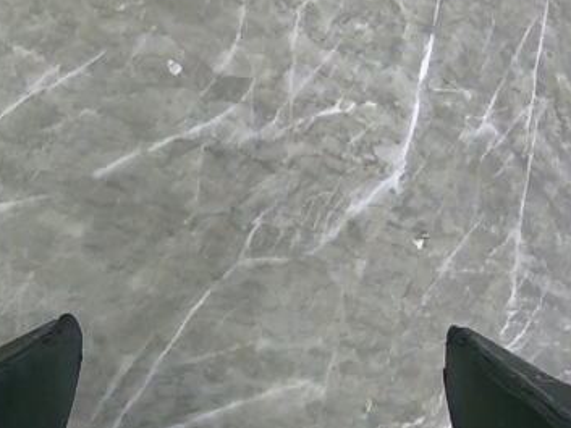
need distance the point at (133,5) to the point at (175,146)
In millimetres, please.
~67 millimeters.
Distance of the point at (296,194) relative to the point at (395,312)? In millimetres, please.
~96 millimeters.
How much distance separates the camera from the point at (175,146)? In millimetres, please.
~309 millimeters.
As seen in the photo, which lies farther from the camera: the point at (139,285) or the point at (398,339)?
The point at (398,339).
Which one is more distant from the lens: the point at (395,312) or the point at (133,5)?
The point at (395,312).
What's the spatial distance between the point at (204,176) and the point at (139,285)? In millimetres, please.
~62 millimeters.
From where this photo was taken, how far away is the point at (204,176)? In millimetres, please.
~316 millimeters.
